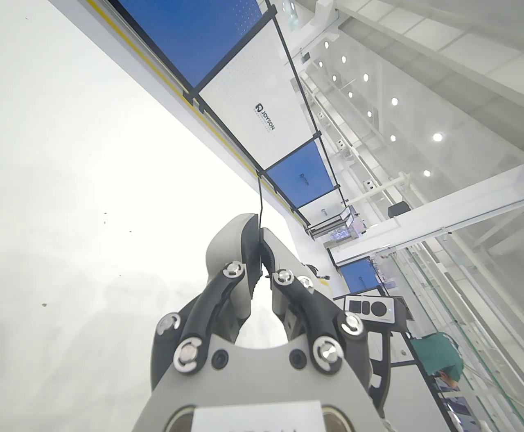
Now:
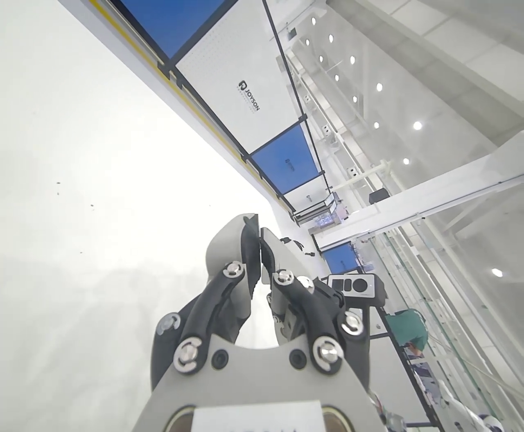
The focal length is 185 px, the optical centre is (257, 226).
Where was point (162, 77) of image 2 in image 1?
[187, 104]
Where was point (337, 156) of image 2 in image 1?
[352, 169]
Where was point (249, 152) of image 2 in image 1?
[264, 168]
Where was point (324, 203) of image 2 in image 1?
[340, 216]
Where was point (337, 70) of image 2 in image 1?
[351, 88]
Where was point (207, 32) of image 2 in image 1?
[226, 61]
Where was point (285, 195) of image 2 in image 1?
[300, 209]
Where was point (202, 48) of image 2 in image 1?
[222, 75]
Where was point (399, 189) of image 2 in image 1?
[421, 202]
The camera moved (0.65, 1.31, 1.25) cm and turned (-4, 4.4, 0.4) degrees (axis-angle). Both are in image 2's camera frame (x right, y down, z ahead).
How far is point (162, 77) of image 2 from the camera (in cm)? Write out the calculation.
In image 1: (187, 104)
Lens distortion: small
Corrected for the turn = (187, 104) rotated by (4, -4.4, -0.4) degrees = (165, 80)
Parallax in x = 165 − 162 = 3 px, too small to triangulate
Depth ≈ 155.5 cm
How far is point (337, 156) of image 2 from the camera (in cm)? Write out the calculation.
In image 1: (352, 169)
Lens distortion: small
Corrected for the turn = (352, 169) rotated by (4, -4.4, -0.4) degrees = (336, 156)
Parallax in x = 336 − 337 = -1 px, too small to triangulate
Depth ≈ 523.7 cm
